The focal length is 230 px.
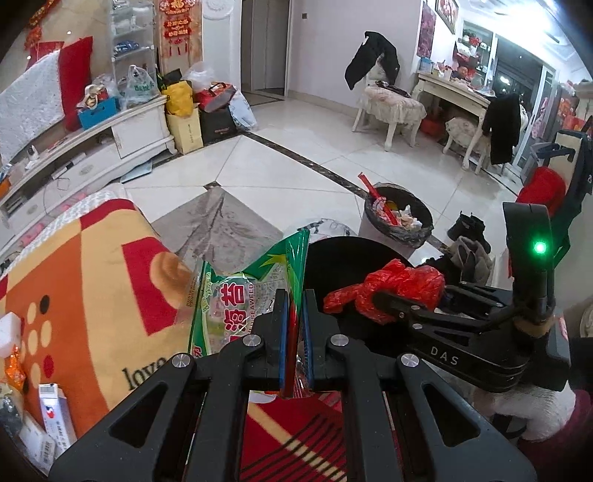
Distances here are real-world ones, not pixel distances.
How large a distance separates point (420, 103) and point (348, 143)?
824 millimetres

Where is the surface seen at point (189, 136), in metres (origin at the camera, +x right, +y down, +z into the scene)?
(-0.781, -0.796, 1.461)

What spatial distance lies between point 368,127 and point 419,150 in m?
0.564

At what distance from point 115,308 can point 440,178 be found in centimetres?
204.1

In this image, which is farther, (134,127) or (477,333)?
(134,127)

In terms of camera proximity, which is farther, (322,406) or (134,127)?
(134,127)

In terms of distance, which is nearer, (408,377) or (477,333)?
(408,377)

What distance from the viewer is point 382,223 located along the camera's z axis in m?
0.638

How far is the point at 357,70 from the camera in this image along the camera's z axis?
1.561m

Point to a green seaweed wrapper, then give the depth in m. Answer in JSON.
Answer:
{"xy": [237, 303], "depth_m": 0.141}

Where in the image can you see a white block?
(9, 332)

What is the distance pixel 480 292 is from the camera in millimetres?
158

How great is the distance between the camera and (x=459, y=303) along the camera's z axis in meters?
0.160

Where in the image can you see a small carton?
[55, 412]

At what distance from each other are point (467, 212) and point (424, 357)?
5.468ft

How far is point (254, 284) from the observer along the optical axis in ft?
0.472

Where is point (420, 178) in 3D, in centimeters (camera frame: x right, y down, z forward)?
(95.6, -48.0, 149.0)

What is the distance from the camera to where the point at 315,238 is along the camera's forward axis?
2.454 ft

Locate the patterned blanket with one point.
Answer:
[92, 281]

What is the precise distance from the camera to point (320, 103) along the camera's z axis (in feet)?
8.469

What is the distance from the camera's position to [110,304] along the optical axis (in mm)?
198
